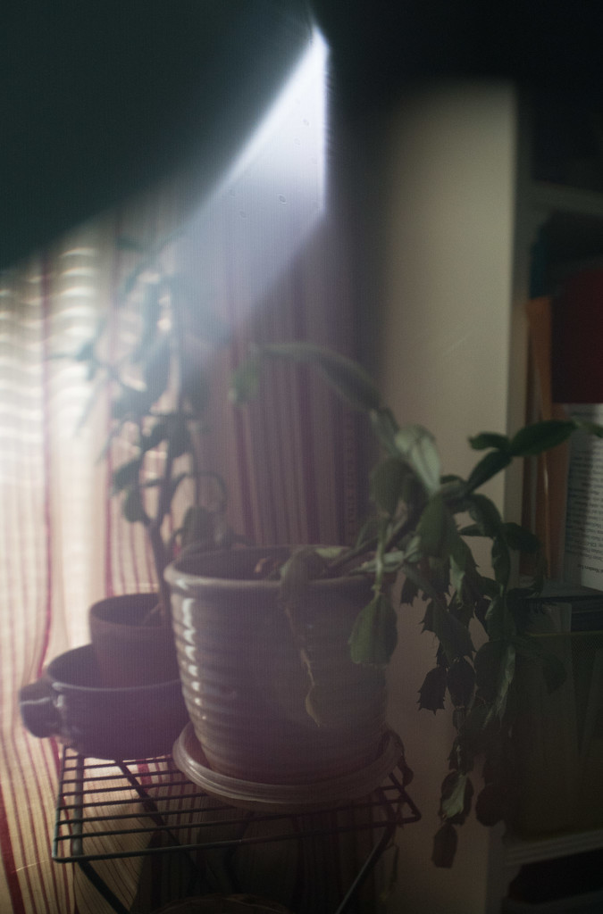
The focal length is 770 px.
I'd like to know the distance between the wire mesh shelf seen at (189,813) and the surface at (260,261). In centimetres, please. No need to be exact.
56 cm.

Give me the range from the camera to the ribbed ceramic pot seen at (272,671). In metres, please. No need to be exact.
0.64 m.

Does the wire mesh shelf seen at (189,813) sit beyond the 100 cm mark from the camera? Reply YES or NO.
NO.

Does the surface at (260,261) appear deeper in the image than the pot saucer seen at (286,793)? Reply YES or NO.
YES.

